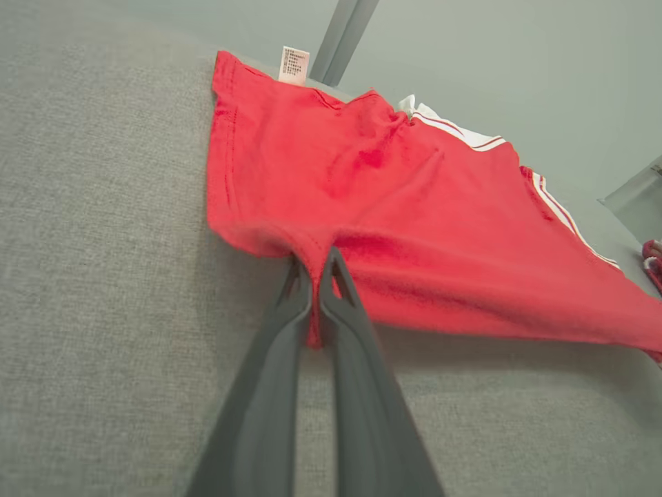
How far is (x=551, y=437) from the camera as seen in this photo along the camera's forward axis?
8.63 inches

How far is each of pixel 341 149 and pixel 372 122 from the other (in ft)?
0.18

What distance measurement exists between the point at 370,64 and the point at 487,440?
2.324 ft

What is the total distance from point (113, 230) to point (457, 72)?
785 millimetres

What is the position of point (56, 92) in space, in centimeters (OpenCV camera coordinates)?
(-18.0, -10.3, 19.9)

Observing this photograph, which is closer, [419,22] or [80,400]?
[80,400]

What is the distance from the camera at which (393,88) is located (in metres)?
0.74

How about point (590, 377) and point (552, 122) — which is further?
point (552, 122)

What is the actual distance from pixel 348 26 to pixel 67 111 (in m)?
0.59

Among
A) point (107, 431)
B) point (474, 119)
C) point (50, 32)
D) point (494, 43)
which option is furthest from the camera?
point (474, 119)

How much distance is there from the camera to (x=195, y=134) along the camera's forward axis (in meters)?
0.23

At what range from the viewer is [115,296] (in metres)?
0.15

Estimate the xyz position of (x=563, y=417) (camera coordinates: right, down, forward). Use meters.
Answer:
(0.155, 0.113, 0.232)

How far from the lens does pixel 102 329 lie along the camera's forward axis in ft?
0.45

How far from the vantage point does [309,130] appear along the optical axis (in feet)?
0.93

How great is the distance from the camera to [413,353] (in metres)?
0.20

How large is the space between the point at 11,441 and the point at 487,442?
8.82 inches

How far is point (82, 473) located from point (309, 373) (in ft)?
0.32

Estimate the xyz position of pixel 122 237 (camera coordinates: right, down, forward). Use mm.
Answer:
(-106, -6, 162)

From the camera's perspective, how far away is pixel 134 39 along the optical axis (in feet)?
0.91

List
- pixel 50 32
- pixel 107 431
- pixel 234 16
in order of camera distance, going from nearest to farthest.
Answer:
1. pixel 107 431
2. pixel 50 32
3. pixel 234 16

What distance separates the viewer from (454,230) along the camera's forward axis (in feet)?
0.89

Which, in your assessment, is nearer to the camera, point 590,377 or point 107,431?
point 107,431
